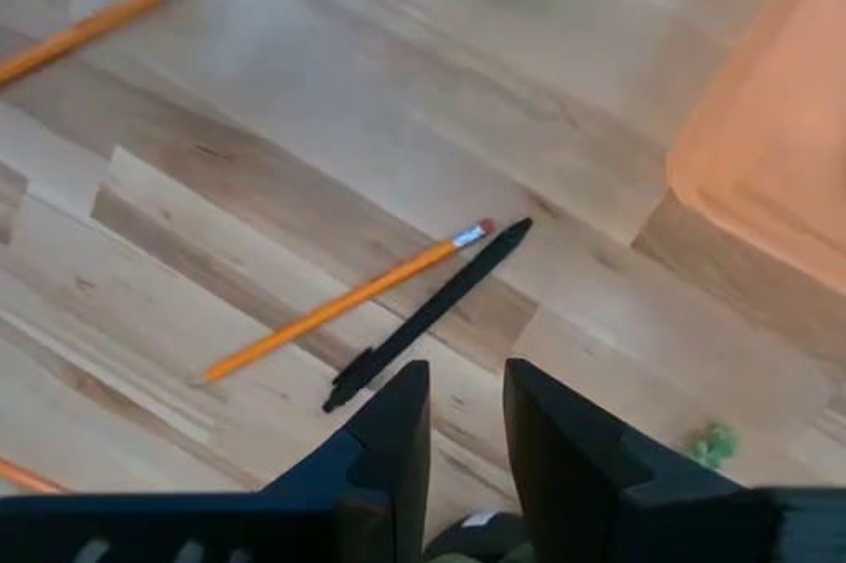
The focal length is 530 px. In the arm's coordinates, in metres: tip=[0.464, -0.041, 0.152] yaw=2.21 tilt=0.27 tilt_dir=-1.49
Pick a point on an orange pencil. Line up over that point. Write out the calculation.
Orange pencil: pixel (479, 231)
Spot straight below the gripper: (518, 263)
Offset right in the picture ~ -0.019 m
Offset up in the picture ~ 0.015 m
Picture right, in the arm's axes = (cos(yaw), sin(yaw)) = (cos(2.21), sin(2.21)) = (-0.597, 0.803)
Picture up, in the arm's axes = (-sin(yaw), cos(yaw)) = (-0.803, -0.597)
Move = offset right * picture right + offset up * picture up = -0.019 * (-0.597, 0.803) + 0.015 * (-0.803, -0.597) = (-0.001, -0.024) m
Target = tip + move = (0.464, -0.041) + (-0.001, -0.024) = (0.463, -0.065) m
Distance to move = sqrt((-0.001)**2 + (-0.024)**2) = 0.024 m
Lined up to begin with (within 0.02 m)? 0.024 >= 0.02, so no
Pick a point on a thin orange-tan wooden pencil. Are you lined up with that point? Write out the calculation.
Thin orange-tan wooden pencil: pixel (46, 48)
Spot straight below the gripper: (518, 263)
Offset right in the picture ~ -0.242 m
Offset up in the picture ~ 0.105 m
Picture right, in the arm's axes = (cos(yaw), sin(yaw)) = (cos(2.21), sin(2.21)) = (-0.597, 0.803)
Picture up, in the arm's axes = (-sin(yaw), cos(yaw)) = (-0.803, -0.597)
Move = offset right * picture right + offset up * picture up = -0.242 * (-0.597, 0.803) + 0.105 * (-0.803, -0.597) = (0.060, -0.257) m
Target = tip + move = (0.464, -0.041) + (0.060, -0.257) = (0.524, -0.298) m
Distance to move = sqrt(0.060**2 + (-0.257)**2) = 0.264 m
Lined up (within 0.02 m)? 0.264 >= 0.02, so no
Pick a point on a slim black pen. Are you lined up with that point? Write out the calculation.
Slim black pen: pixel (372, 361)
Spot straight below the gripper: (518, 263)
Offset right in the picture ~ -0.072 m
Offset up in the picture ~ -0.054 m
Picture right, in the arm's axes = (cos(yaw), sin(yaw)) = (cos(2.21), sin(2.21)) = (-0.597, 0.803)
Picture up, in the arm's axes = (-sin(yaw), cos(yaw)) = (-0.803, -0.597)
Move = offset right * picture right + offset up * picture up = -0.072 * (-0.597, 0.803) + (-0.054) * (-0.803, -0.597) = (0.086, -0.026) m
Target = tip + move = (0.464, -0.041) + (0.086, -0.026) = (0.550, -0.067) m
Distance to move = sqrt(0.086**2 + (-0.026)**2) = 0.090 m
Lined up (within 0.02 m)? 0.090 >= 0.02, so no
